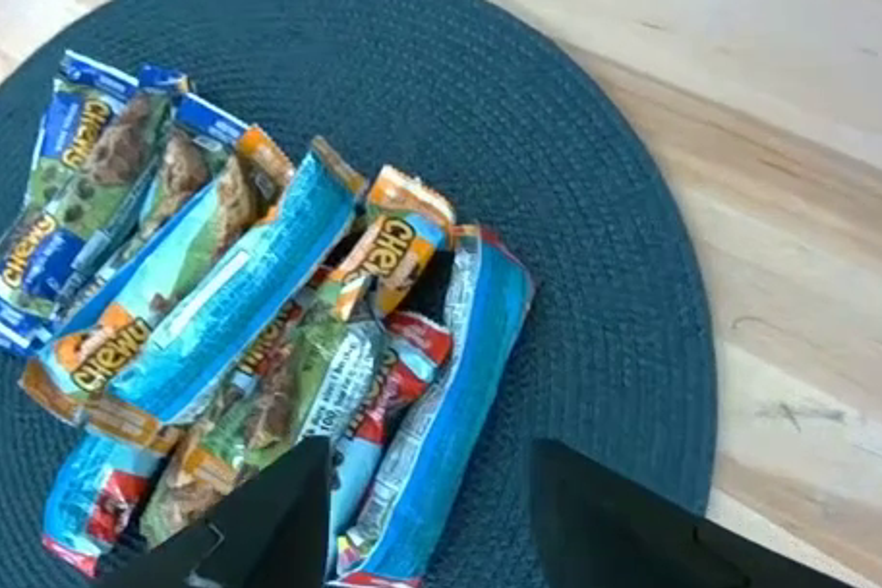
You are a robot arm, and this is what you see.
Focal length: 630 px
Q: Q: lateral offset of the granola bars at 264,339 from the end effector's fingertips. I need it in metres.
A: 0.051 m left.
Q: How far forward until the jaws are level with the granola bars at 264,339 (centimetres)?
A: 12.4 cm.
